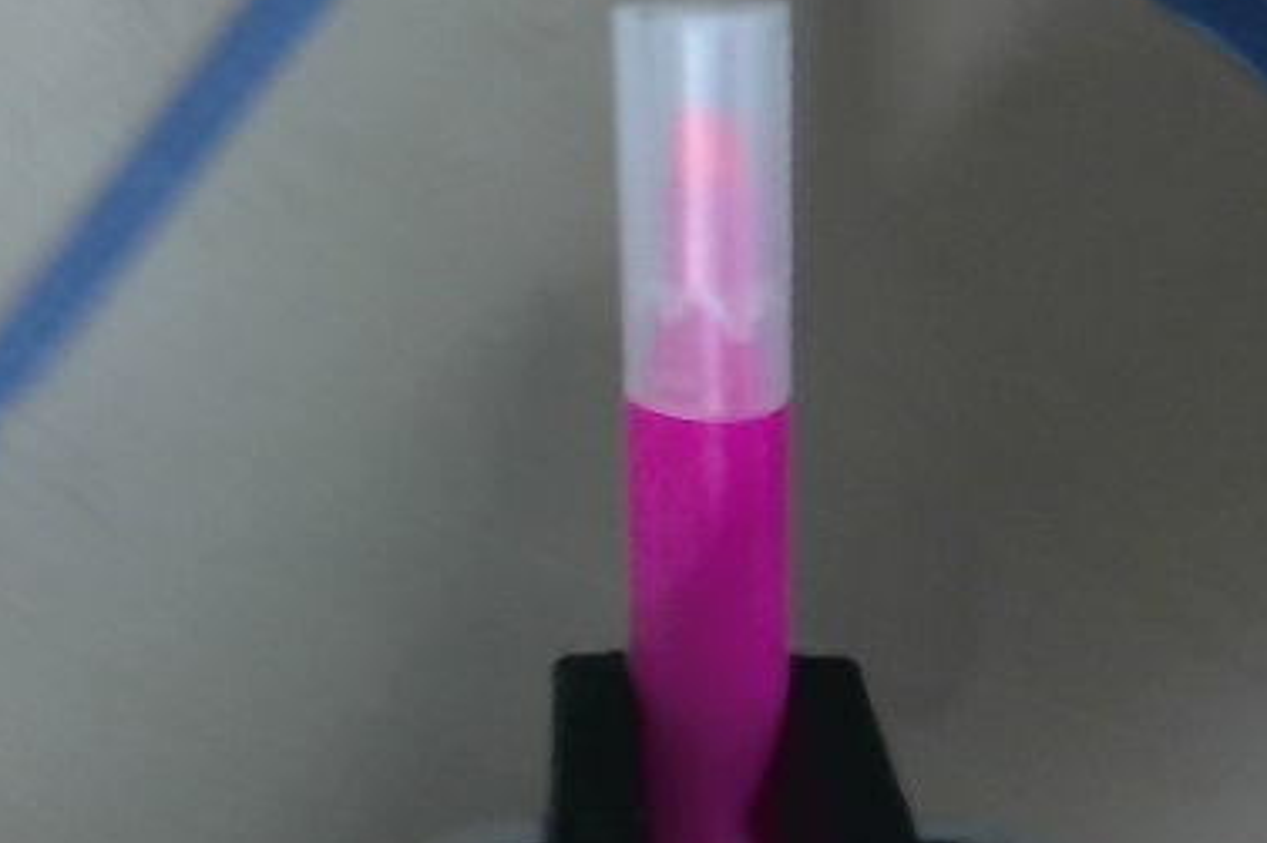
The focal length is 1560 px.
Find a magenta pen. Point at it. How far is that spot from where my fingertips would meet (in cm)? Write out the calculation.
Where the fingertips would meet: pixel (704, 753), depth ≈ 16.0 cm
Magenta pen: pixel (704, 68), depth ≈ 13.7 cm
Ahead = object depth − fingertip depth = 13.7 − 16.0 = -2.3 cm
Right of the fingertips ≈ -0.2 cm
Down from the fingertips ≈ -6.9 cm
Total distance = √(ahead² + right² + down²) = √((-2.3)² + (-0.2)² + (-6.9)²) = 7.3 cm
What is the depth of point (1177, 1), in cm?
21.0
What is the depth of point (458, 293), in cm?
22.8
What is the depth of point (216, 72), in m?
0.22
